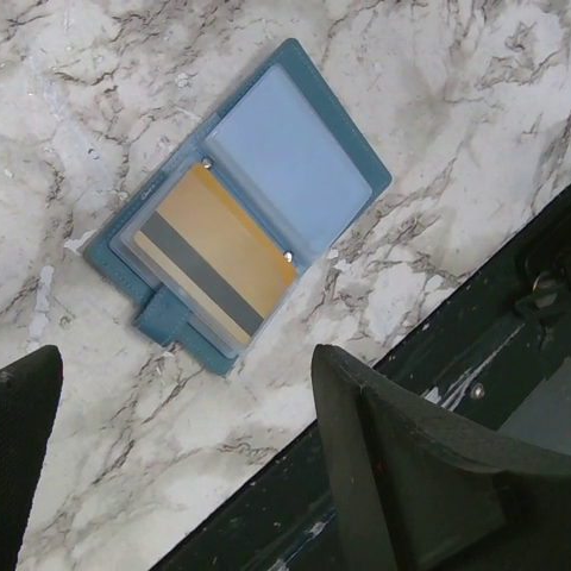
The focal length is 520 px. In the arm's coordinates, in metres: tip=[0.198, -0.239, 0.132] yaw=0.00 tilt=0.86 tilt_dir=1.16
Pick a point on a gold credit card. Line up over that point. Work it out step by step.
Gold credit card: at (201, 238)
Spot straight below the gripper: (93, 305)
Offset right in the image: about 0.051 m
Offset up in the image: about 0.033 m
Image right, in the arm's axes = (cos(yaw), sin(yaw)) = (cos(0.00), sin(0.00)) = (1.000, 0.000)
Image up, in the arm's axes = (-sin(yaw), cos(yaw)) = (0.000, 1.000)
Move = offset right * image right + offset up * image up = 0.051 * (1.000, 0.000) + 0.033 * (0.000, 1.000) = (0.051, 0.033) m
New position = tip + move = (0.198, -0.239) + (0.051, 0.033) = (0.249, -0.206) m
Distance to move = sqrt(0.051^2 + 0.033^2) = 0.061 m
Lined up before moving (within 0.02 m)? 0.061 >= 0.02, so no
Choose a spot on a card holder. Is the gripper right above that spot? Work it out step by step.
Card holder: at (275, 175)
Spot straight below the gripper: (93, 305)
Offset right in the image: about 0.096 m
Offset up in the image: about 0.067 m
Image right, in the arm's axes = (cos(yaw), sin(yaw)) = (cos(0.00), sin(0.00)) = (1.000, 0.000)
Image up, in the arm's axes = (-sin(yaw), cos(yaw)) = (0.000, 1.000)
Move = offset right * image right + offset up * image up = 0.096 * (1.000, 0.000) + 0.067 * (0.000, 1.000) = (0.096, 0.067) m
New position = tip + move = (0.198, -0.239) + (0.096, 0.067) = (0.294, -0.172) m
Distance to move = sqrt(0.096^2 + 0.067^2) = 0.117 m
Lined up (within 0.02 m)? 0.117 >= 0.02, so no
